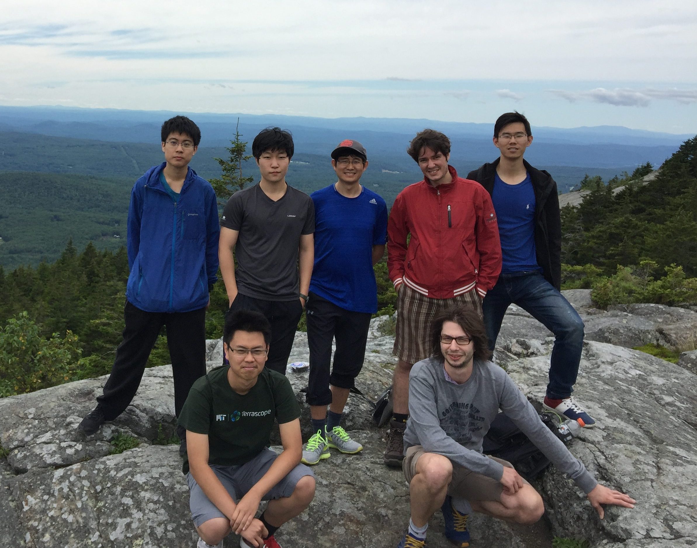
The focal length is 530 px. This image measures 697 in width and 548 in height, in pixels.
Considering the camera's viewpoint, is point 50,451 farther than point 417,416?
Yes

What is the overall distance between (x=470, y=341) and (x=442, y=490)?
114 cm

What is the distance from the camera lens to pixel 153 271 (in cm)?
509

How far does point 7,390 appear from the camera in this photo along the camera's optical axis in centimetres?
1161

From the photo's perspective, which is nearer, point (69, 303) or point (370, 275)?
point (370, 275)

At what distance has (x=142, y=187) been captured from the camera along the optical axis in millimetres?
5098

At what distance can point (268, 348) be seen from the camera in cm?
416

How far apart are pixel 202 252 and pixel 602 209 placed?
141ft

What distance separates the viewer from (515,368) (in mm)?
7656

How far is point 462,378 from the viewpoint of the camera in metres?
4.24

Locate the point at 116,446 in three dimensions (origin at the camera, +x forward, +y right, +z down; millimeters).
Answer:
(5527, -2431, 1813)

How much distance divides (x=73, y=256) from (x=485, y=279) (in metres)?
81.5

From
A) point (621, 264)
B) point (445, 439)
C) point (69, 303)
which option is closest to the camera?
point (445, 439)

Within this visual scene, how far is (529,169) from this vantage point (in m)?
5.42

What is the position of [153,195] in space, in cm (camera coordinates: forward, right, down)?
(512, -189, -77)

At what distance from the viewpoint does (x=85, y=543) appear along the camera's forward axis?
4.34 meters

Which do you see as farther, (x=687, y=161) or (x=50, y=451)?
(x=687, y=161)

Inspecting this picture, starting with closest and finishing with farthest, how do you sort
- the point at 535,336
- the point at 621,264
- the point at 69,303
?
the point at 535,336 → the point at 621,264 → the point at 69,303

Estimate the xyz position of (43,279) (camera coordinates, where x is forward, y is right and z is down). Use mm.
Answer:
(67500, -38986, 654)

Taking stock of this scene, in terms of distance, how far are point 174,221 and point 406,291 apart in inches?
93.7

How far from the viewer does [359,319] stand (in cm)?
538

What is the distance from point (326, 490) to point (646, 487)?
111 inches

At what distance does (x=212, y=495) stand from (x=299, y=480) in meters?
0.65
